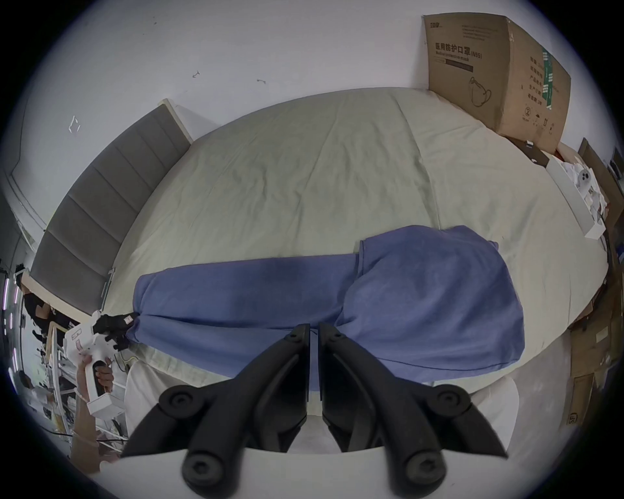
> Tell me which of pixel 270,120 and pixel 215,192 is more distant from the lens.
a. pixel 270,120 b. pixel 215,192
a
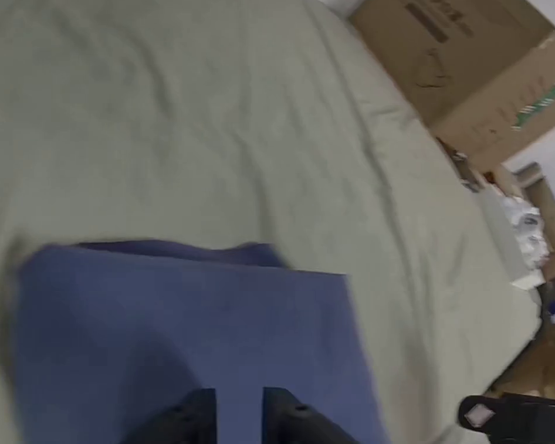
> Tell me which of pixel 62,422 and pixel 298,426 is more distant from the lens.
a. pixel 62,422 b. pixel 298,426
a
